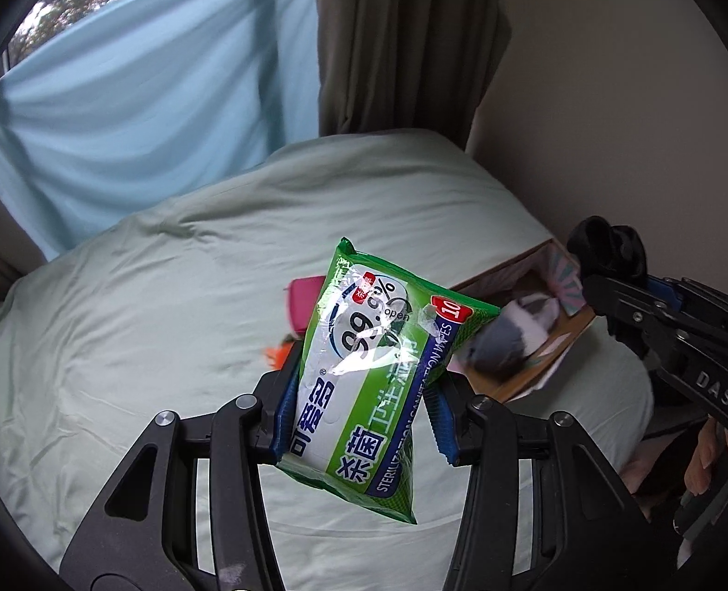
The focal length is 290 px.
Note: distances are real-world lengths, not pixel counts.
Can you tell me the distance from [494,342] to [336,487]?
1.196ft

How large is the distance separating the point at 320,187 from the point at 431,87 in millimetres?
558

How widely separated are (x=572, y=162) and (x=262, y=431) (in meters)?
0.898

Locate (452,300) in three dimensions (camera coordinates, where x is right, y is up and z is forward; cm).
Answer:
(3.0, -0.2, 9.5)

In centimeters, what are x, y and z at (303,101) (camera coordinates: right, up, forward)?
(-20.0, 63.1, 76.2)

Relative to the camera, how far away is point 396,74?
66.0 centimetres

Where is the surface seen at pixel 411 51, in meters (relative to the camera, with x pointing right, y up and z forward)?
(0.140, 0.709, 0.594)

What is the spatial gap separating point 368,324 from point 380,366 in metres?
0.014

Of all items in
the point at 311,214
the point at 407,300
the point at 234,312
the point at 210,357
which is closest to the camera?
the point at 407,300

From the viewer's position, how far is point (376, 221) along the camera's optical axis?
0.580 m

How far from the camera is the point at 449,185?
0.655m

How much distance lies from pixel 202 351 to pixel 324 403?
0.430 meters

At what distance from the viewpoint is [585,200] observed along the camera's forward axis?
1.945ft

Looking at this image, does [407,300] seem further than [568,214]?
No

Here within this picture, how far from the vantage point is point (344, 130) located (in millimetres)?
715

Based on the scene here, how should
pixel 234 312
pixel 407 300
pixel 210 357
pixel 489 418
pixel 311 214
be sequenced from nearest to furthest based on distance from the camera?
pixel 489 418 → pixel 407 300 → pixel 210 357 → pixel 234 312 → pixel 311 214

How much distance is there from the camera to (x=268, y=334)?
1.467 ft

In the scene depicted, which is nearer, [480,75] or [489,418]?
[489,418]

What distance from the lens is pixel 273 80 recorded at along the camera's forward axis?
66.4 centimetres

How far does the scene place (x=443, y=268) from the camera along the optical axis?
20.81 inches

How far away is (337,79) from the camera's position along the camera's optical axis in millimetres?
571

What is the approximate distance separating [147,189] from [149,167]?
0.086 m

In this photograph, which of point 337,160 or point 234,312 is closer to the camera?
point 234,312
